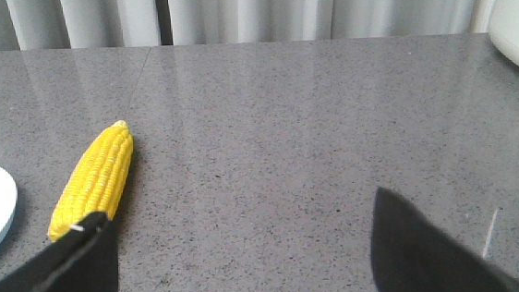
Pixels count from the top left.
Query: In which lateral direction, left or right, does the corn sit relative to the gripper?
Result: left
Query: Find the depth of the corn. (in centimetres) Digits only.
Result: 39.1
